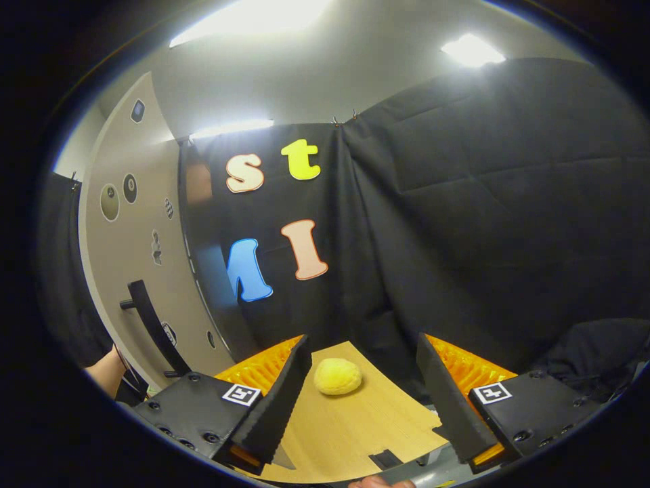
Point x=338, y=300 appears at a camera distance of 99.6 centimeters.
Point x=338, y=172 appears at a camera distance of 105.4 centimeters.
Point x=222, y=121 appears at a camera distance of 93.3 centimeters.
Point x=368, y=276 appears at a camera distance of 95.8 centimeters.
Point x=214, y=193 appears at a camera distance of 88.5 centimeters.
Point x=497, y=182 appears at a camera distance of 45.6 centimeters.
